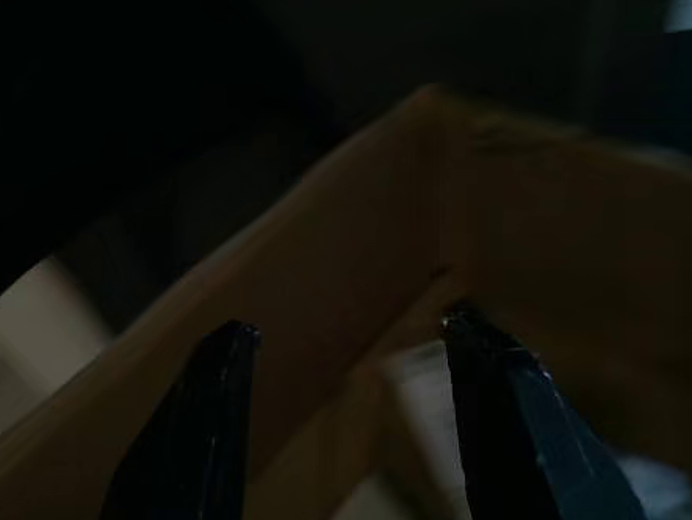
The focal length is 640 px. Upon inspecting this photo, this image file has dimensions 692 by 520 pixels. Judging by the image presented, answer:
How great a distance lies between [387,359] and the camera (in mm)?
471

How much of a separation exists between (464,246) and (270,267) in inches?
6.81

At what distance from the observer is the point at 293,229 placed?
1.242 ft

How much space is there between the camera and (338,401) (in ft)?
1.554

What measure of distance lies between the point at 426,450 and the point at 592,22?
33.1 centimetres

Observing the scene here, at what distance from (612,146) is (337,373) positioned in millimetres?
243

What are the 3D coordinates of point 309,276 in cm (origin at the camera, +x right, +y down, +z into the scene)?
(-2.4, 1.0, 40.6)

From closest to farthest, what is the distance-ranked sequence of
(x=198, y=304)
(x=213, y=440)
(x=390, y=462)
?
1. (x=213, y=440)
2. (x=198, y=304)
3. (x=390, y=462)

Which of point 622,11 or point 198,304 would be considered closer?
point 198,304

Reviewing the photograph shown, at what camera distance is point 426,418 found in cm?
40.9

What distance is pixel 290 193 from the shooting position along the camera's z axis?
0.382m

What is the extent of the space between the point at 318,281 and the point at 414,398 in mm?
98

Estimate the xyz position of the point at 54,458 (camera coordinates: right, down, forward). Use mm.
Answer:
(-141, 95, 301)

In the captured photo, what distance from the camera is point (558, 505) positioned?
6.7 cm

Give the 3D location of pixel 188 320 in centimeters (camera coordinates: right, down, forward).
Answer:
(-8.4, 3.2, 33.9)

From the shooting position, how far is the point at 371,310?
0.481 metres

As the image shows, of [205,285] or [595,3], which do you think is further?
[595,3]

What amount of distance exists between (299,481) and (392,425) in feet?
0.243

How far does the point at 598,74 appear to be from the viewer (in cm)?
51.4

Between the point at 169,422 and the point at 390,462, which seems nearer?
the point at 169,422

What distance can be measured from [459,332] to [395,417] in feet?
1.141

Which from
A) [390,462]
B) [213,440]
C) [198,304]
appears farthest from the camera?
[390,462]

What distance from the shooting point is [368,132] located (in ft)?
1.351
